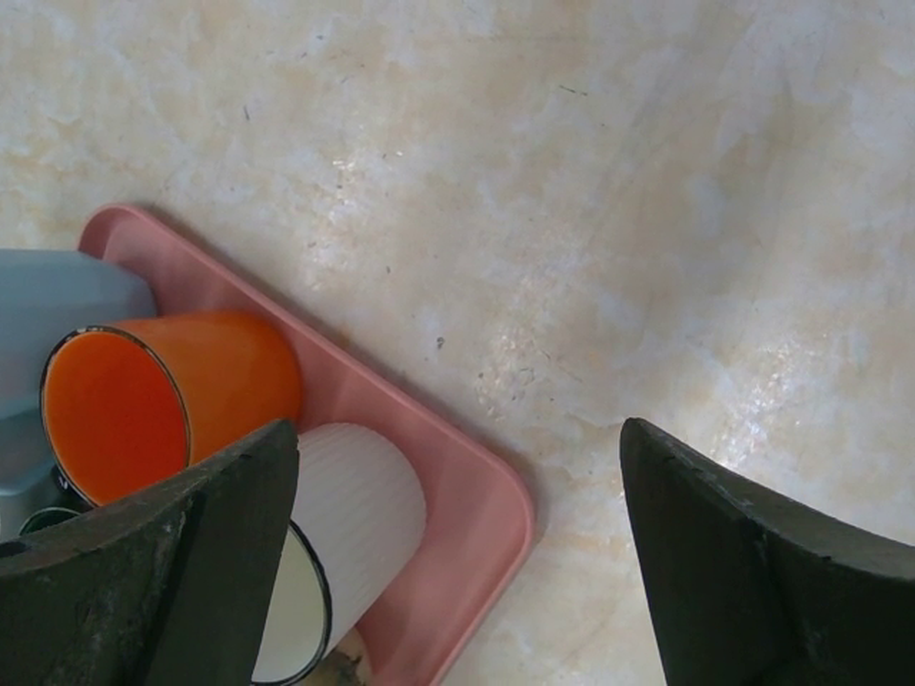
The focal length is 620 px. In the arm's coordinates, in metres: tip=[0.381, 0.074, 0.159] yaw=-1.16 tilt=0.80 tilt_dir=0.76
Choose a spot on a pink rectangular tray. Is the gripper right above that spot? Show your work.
Pink rectangular tray: pixel (469, 500)
Spot straight below the gripper: (566, 354)
Gap right in the picture: about -0.047 m
Gap up in the picture: about -0.078 m
Picture right, in the arm's axes = (cos(yaw), sin(yaw)) = (cos(-1.16), sin(-1.16)) = (0.399, -0.917)
Picture up, in the arm's axes = (-sin(yaw), cos(yaw)) = (0.917, 0.399)
Move = gap right * picture right + gap up * picture up = -0.047 * (0.399, -0.917) + (-0.078) * (0.917, 0.399) = (-0.090, 0.012) m
New position = tip + move = (0.381, 0.074) + (-0.090, 0.012) = (0.291, 0.086) m
Distance to move = sqrt((-0.090)^2 + 0.012^2) = 0.091 m
Lined up (within 0.02 m)? 0.091 >= 0.02, so no
